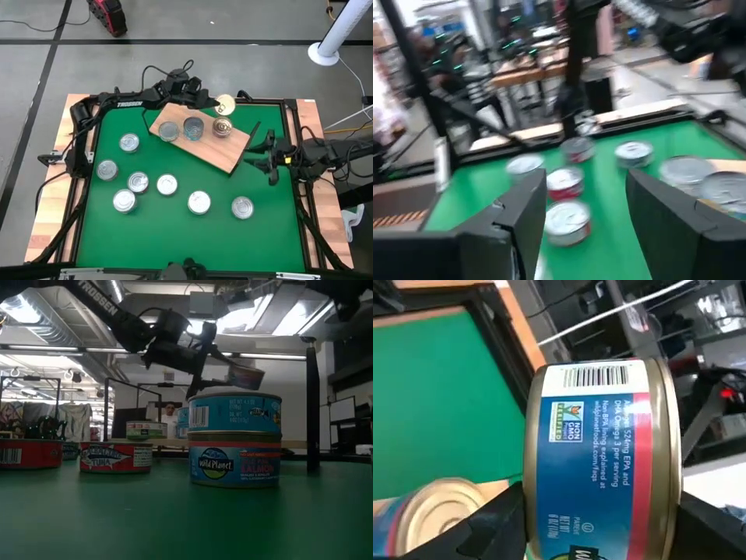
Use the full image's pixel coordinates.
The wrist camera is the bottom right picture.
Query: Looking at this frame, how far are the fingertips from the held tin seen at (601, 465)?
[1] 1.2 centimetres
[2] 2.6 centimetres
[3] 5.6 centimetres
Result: 2
